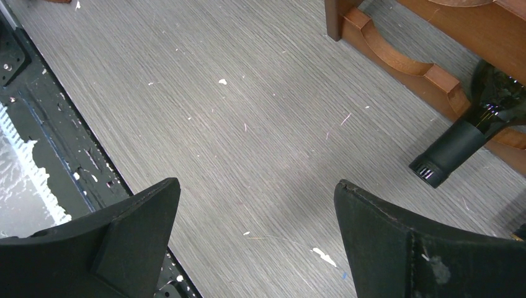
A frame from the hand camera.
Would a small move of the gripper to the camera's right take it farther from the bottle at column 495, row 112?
no
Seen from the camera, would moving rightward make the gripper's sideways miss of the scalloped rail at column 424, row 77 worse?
no
